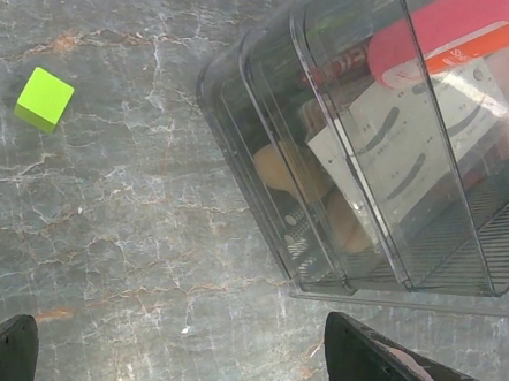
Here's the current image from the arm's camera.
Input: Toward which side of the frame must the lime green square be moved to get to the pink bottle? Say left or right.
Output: right
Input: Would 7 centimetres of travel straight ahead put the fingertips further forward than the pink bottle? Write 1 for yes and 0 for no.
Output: 0
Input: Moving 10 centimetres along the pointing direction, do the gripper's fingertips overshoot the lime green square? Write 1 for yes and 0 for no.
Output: 0
